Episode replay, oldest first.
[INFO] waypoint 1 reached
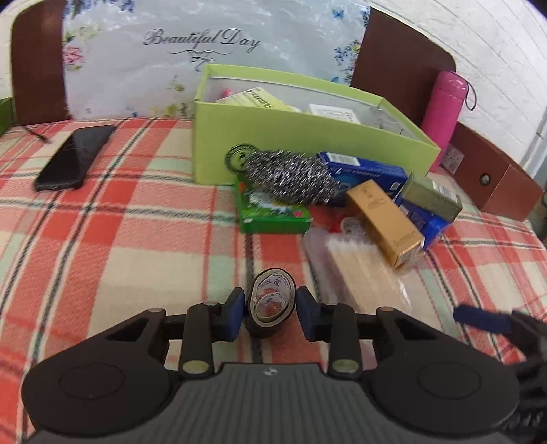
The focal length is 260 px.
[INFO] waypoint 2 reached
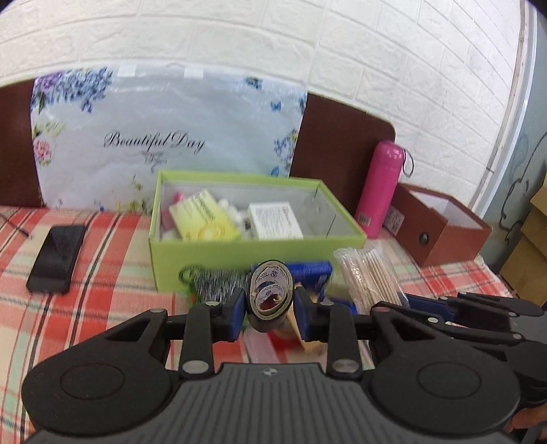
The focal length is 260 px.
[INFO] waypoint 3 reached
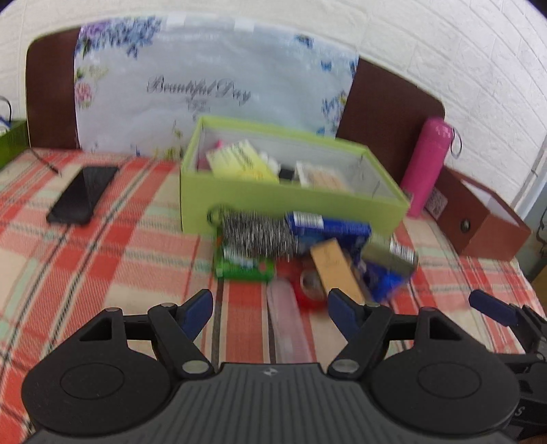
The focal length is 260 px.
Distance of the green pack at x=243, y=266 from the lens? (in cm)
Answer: approximately 25.1 cm
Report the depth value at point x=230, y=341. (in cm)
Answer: approximately 20.7 cm
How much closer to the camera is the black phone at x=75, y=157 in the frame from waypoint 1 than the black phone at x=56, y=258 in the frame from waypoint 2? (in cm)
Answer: 3.8 cm
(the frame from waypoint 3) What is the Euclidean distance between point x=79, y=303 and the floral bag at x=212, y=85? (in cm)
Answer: approximately 34.9 cm
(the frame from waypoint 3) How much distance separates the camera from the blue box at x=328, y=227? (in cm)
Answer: approximately 27.3 cm
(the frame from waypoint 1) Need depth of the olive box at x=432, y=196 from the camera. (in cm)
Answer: approximately 20.1 cm
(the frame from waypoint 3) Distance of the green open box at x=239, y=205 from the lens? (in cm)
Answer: approximately 26.6 cm
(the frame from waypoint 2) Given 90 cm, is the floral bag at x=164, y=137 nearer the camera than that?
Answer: yes
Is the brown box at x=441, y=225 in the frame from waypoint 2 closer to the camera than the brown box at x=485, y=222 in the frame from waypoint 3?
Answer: no
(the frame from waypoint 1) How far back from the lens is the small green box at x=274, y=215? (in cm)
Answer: approximately 20.8 cm
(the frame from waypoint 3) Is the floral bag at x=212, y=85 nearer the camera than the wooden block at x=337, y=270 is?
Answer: no
